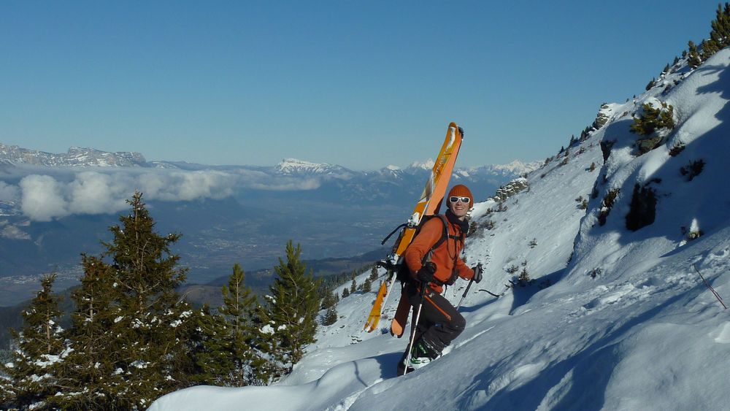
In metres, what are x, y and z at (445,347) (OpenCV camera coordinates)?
(1.54, 2.70, 8.19)

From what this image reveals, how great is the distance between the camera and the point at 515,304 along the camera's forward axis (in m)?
14.1

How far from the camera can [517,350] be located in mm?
5691

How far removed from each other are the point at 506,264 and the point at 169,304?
20.1 m

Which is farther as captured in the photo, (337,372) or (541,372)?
(337,372)

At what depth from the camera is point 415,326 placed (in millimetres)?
7875

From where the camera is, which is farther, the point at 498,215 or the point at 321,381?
the point at 498,215

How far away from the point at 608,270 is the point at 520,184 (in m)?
35.1

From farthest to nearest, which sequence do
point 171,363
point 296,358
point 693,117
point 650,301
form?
point 296,358
point 171,363
point 693,117
point 650,301

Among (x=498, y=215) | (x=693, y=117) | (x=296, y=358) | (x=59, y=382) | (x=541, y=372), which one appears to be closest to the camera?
(x=541, y=372)

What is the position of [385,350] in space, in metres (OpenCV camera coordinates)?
(0.56, 4.02, 11.88)

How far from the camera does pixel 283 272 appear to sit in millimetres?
31562

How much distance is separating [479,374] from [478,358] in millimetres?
700

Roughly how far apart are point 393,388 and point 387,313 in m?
27.3

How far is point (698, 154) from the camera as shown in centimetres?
1151

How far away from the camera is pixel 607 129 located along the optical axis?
15.8 meters

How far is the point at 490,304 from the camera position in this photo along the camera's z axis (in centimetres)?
1520

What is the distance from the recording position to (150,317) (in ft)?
68.8

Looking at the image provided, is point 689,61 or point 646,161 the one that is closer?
point 646,161

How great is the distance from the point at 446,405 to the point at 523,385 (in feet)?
3.85

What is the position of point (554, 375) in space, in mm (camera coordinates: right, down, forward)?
(1756, 1577, 3977)

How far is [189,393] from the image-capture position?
336 inches

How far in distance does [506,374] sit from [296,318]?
26758 mm
